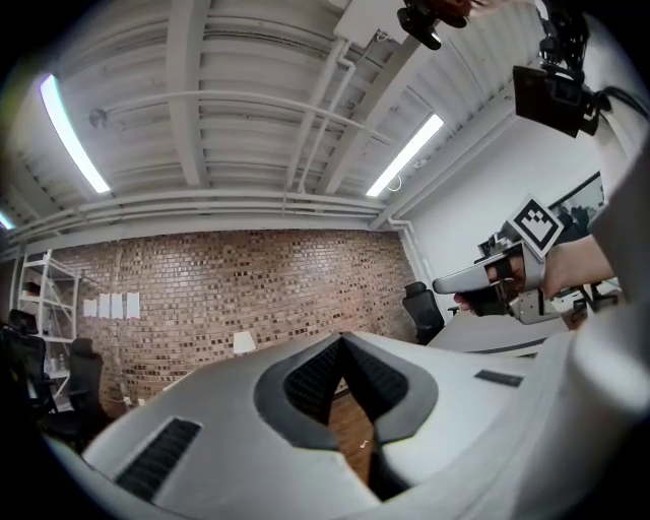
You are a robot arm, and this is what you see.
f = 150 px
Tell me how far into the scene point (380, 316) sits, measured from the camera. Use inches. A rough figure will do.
About 86 in
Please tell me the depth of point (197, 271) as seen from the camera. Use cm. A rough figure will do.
About 136 cm
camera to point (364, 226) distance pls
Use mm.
About 2727 mm
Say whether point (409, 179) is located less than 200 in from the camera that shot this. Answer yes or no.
Yes
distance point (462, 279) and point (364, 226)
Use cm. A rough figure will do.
About 266 cm
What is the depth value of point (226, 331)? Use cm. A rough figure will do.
About 129 cm
